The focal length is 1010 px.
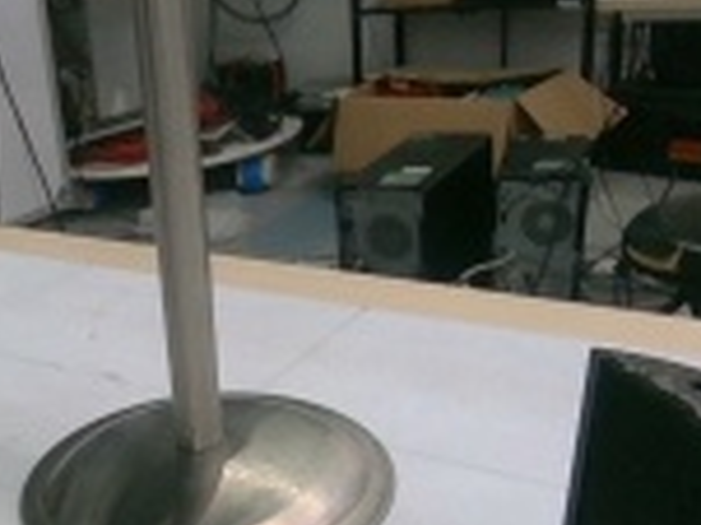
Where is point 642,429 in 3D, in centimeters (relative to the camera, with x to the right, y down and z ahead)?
(2.6, 1.6, 10.0)

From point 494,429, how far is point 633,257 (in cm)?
86.4

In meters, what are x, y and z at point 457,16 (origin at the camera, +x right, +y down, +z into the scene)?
(0.301, -0.754, 3.391)

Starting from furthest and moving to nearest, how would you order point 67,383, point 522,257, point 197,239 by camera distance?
point 522,257 → point 67,383 → point 197,239

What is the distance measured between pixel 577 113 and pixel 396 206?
3.152 ft

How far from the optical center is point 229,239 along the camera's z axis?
282.7 cm

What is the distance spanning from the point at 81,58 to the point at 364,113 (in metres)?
1.141

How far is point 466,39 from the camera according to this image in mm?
3405

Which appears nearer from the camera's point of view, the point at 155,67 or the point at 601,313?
the point at 155,67

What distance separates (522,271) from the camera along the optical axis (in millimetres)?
1879

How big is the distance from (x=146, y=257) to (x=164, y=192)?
12.30 inches

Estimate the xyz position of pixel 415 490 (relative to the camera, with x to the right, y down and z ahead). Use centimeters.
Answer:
(2.3, 8.7, 39.3)

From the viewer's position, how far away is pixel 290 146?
3.530 m

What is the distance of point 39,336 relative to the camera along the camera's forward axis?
0.543 m

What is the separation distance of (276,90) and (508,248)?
1969 mm

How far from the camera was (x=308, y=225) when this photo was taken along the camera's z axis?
290.3 cm

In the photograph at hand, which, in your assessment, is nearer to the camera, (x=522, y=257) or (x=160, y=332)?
(x=160, y=332)

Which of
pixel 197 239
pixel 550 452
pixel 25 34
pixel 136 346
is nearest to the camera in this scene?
pixel 197 239

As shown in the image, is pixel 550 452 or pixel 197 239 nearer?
pixel 197 239

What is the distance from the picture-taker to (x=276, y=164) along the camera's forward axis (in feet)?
11.343

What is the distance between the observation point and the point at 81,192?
307.1 cm

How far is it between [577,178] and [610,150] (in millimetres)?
1050

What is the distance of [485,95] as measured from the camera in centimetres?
276.4
